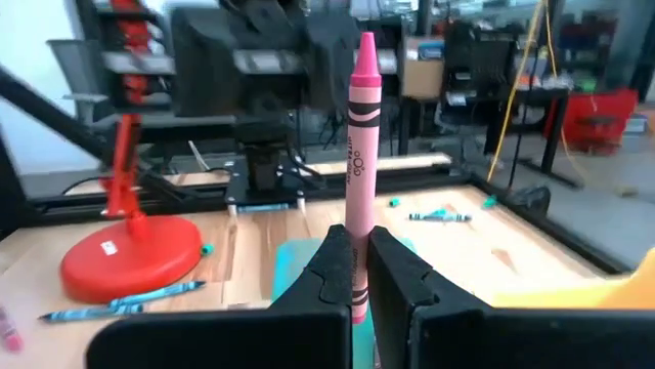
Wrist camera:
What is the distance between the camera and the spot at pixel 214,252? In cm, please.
41.8 centimeters
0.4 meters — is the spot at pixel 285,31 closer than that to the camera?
yes
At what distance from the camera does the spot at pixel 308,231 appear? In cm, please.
46.8 centimeters
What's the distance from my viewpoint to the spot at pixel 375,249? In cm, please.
8.7 centimeters
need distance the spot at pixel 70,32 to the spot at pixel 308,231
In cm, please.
315.8 centimeters
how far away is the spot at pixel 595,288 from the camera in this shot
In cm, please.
28.0 centimeters
